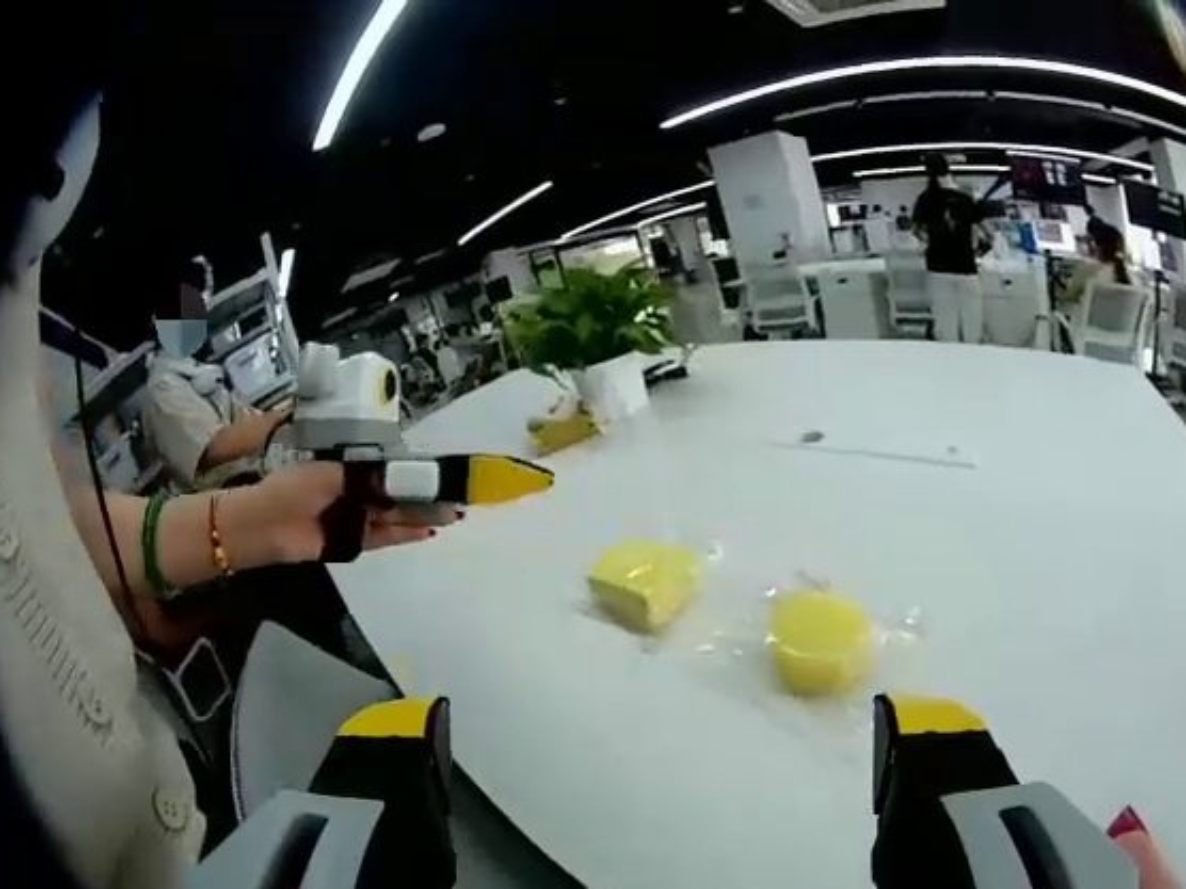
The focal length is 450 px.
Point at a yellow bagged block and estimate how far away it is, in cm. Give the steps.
Pixel: (645, 580)
Endpoints: (615, 619), (668, 544)
Apparent span = √((668 − 615)² + (619 − 544)²) = 92 px
Physical span ≈ 8.9 cm
Distance from the camera = focal length × physical span / apparent span = 450 × 8.9 / 92 = 43.5 cm
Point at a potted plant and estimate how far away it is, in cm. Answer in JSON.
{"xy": [587, 329], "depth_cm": 75.2}
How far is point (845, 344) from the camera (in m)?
1.029
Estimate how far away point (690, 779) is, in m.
0.265
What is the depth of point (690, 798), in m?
0.252
